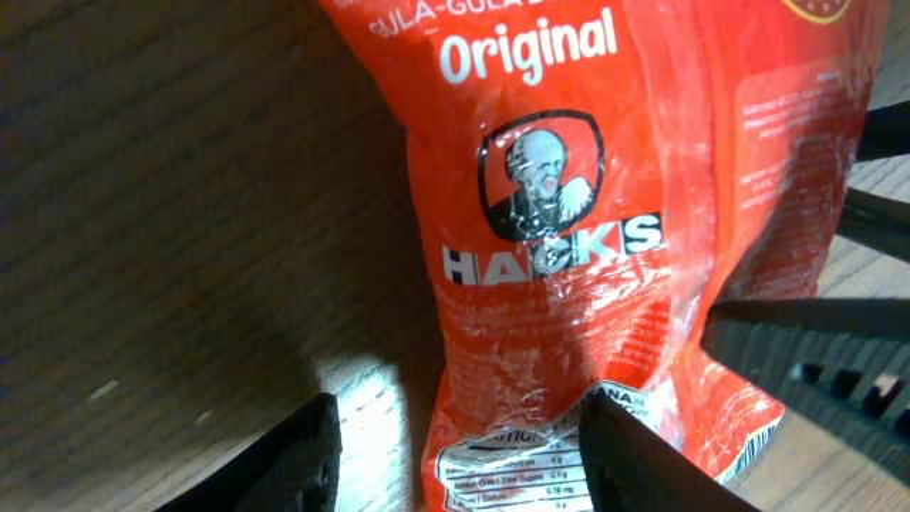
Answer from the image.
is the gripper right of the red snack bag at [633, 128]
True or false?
False
